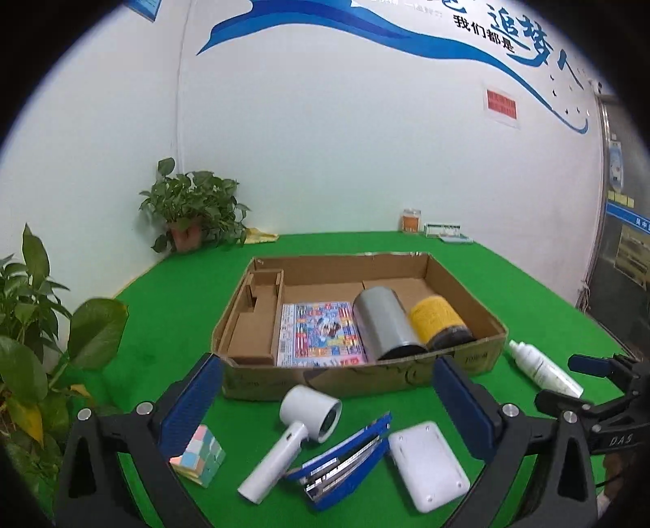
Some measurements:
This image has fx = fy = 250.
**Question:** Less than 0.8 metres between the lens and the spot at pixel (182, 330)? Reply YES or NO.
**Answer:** YES

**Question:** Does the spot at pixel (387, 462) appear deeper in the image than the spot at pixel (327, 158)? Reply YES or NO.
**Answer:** NO

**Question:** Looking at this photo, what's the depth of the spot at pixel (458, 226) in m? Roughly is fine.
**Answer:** It's 0.99 metres away.

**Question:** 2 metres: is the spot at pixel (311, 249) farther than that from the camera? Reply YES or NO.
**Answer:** NO

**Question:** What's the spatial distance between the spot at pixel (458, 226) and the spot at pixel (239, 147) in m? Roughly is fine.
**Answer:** Somewhere around 1.03 metres.

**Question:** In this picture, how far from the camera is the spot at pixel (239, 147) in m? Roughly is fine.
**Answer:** I'd estimate 0.94 metres.

